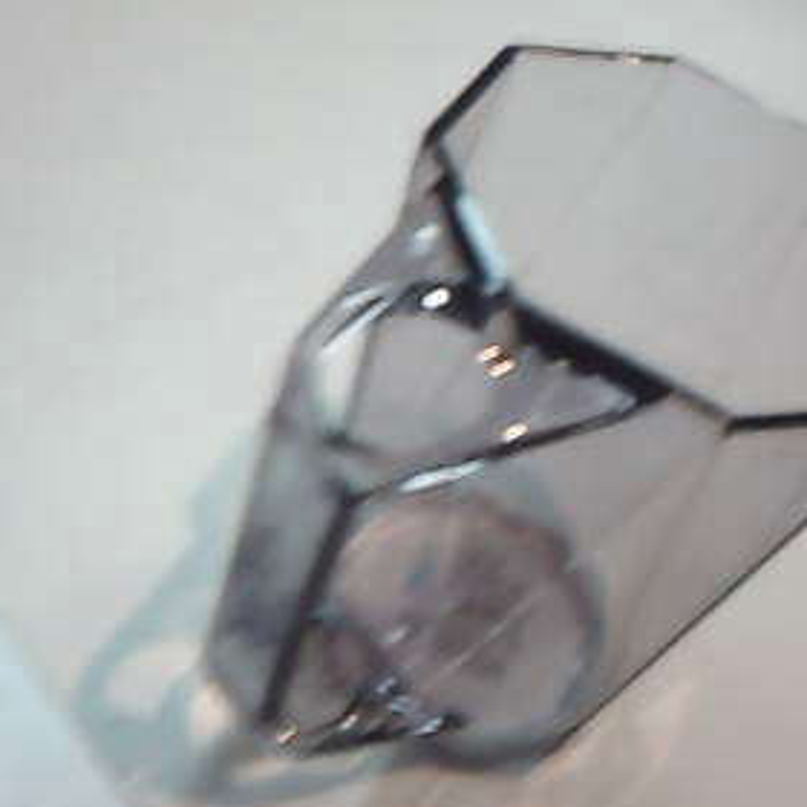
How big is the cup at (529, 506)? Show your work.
Actual size ≈ 12.4 cm
Edges: (378, 746), (778, 113)
Apparent size = √((778 − 378)² + (746 − 113)²) = 749 px
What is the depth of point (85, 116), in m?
0.321
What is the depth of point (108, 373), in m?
0.268
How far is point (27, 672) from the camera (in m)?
0.198
